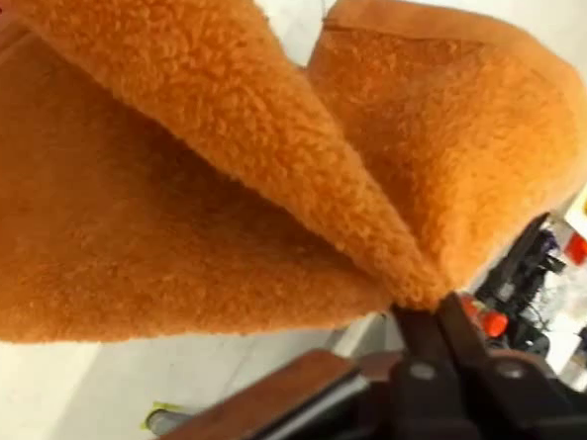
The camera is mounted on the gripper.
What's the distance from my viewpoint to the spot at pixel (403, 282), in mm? 150 millimetres.
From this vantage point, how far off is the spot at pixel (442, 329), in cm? 14.2 centimetres.
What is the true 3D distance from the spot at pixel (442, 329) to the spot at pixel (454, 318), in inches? 0.2 inches.
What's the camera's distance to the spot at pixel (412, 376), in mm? 119 millimetres.
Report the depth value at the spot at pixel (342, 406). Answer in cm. 11.4 centimetres.
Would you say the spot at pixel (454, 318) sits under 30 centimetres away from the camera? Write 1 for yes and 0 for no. 1
